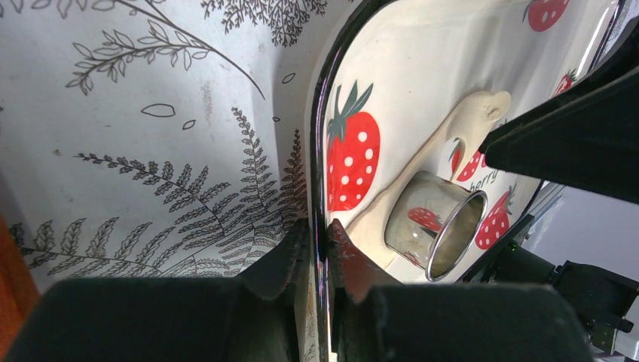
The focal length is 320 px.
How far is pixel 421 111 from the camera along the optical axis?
0.171m

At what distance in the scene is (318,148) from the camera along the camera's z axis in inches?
4.70

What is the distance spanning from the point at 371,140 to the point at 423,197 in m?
0.055

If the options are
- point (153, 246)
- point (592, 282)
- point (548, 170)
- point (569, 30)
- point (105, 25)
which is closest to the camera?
point (105, 25)

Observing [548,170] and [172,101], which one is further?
[548,170]

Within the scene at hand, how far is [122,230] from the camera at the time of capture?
0.096 meters

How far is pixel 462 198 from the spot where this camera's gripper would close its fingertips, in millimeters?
84

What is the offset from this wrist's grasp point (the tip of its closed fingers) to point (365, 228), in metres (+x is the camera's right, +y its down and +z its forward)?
(0.027, 0.005, 0.029)

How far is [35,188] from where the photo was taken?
0.078 meters

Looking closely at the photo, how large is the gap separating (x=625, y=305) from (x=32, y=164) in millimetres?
497

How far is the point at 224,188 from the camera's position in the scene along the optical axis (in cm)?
11.4

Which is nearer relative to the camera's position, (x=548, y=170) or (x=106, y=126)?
(x=106, y=126)

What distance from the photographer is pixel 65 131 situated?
0.077m

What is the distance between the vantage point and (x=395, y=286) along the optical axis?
0.034 meters

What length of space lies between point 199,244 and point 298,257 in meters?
0.044

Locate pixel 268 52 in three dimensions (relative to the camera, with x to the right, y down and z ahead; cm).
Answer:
(-1.7, -4.2, 10.3)

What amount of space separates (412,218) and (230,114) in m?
0.119

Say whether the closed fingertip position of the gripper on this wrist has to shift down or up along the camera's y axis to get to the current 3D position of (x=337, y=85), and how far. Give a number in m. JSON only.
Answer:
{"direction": "up", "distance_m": 0.056}

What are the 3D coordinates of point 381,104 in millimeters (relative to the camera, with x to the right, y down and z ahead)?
(27, -36, 146)

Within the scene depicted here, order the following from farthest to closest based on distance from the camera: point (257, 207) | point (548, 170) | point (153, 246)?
point (548, 170) → point (257, 207) → point (153, 246)

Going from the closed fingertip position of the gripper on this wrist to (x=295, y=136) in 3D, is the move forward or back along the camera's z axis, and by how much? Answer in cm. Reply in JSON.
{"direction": "back", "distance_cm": 2.4}

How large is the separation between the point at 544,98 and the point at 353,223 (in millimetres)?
255

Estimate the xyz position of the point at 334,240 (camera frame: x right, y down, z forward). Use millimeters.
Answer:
(5, 19, 112)

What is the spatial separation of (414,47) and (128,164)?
0.405ft

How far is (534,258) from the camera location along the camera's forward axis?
428mm

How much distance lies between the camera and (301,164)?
0.134 m

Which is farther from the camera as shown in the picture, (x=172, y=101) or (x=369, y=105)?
(x=369, y=105)
